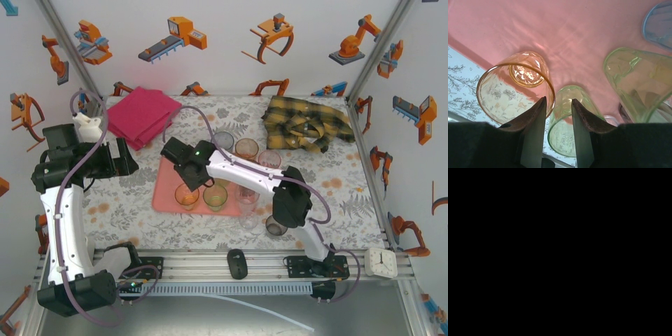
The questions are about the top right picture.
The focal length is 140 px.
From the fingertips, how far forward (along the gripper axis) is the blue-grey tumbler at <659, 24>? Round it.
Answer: Approx. 9 cm.
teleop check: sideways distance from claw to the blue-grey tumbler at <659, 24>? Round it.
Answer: 13 cm right.
